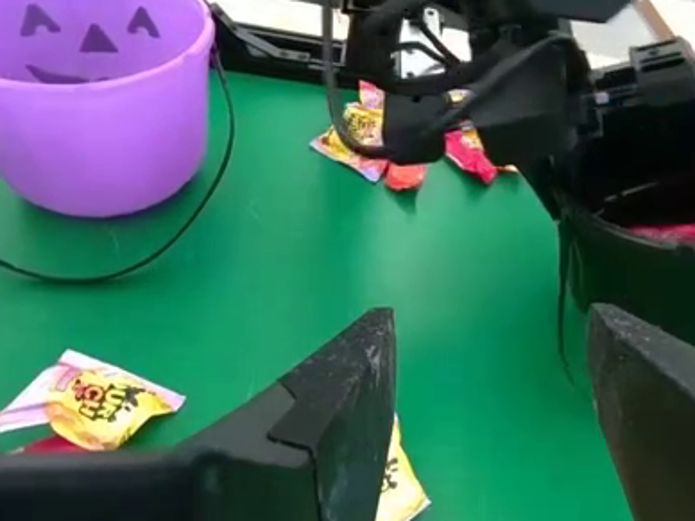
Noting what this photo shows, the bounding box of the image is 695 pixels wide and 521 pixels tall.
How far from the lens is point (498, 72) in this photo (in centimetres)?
28.3

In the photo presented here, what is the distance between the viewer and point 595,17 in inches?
8.92

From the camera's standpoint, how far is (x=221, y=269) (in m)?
0.452

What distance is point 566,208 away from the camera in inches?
12.92

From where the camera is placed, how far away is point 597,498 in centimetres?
35.5

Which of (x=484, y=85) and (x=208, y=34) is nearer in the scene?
(x=484, y=85)

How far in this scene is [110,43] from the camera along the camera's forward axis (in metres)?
0.508

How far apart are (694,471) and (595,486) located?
1.114ft

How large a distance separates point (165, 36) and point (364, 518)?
0.484 meters

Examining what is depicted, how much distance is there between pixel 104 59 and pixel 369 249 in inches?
10.81

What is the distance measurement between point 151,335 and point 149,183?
0.116 m

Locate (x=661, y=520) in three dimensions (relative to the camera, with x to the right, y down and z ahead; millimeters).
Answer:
(43, 35, 74)

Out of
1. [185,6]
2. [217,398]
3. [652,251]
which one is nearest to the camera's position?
[652,251]

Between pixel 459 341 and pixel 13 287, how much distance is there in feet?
1.013

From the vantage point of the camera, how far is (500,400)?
1.300ft

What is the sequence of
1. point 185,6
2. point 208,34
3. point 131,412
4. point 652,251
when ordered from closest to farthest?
point 652,251 → point 131,412 → point 208,34 → point 185,6

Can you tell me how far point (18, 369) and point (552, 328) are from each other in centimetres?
36.3

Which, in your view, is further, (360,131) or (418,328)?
(360,131)

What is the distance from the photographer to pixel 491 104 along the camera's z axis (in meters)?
0.285

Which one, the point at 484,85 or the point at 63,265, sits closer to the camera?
the point at 484,85

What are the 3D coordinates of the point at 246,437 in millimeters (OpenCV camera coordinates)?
(-10, 19, 65)

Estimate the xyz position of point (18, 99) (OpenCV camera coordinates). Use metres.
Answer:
(-0.190, -0.095, 0.367)

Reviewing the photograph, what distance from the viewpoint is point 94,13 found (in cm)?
49.3
